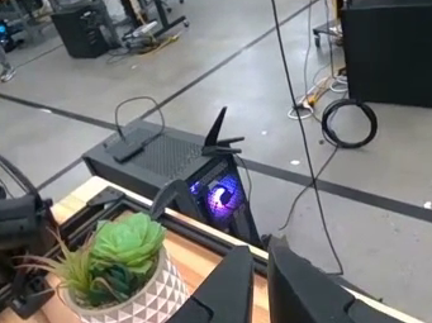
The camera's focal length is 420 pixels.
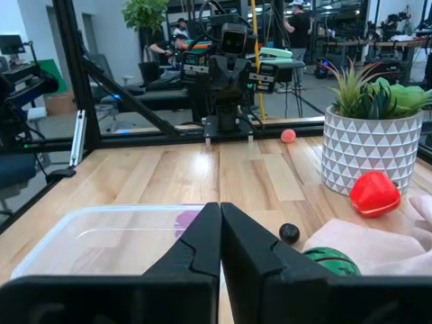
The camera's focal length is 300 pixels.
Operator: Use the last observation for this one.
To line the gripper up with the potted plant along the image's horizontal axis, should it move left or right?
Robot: right
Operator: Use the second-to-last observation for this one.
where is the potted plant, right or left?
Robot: left
